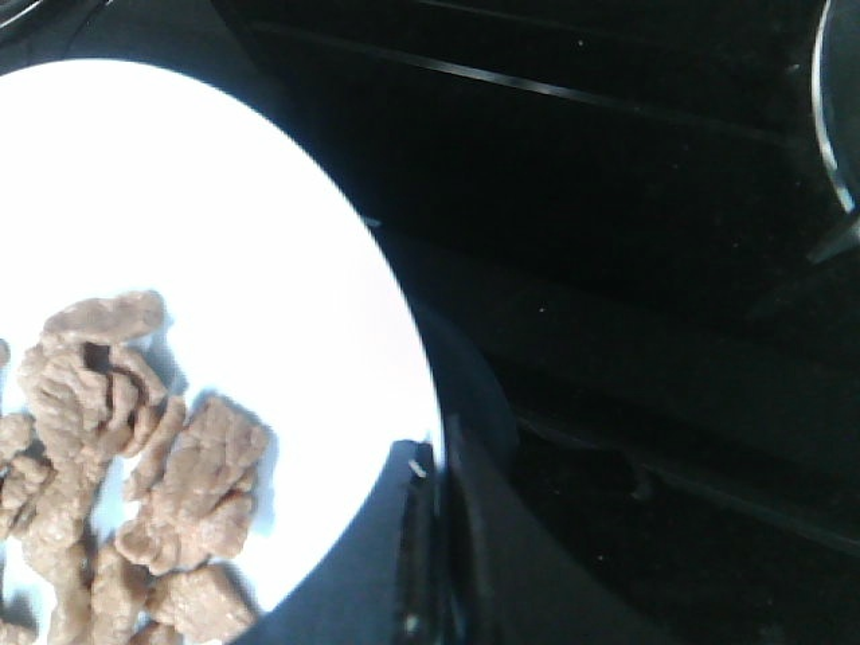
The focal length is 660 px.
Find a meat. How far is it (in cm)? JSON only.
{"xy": [121, 581], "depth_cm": 15.1}
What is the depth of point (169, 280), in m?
0.160
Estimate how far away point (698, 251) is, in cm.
18.7
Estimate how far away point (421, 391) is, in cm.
11.7
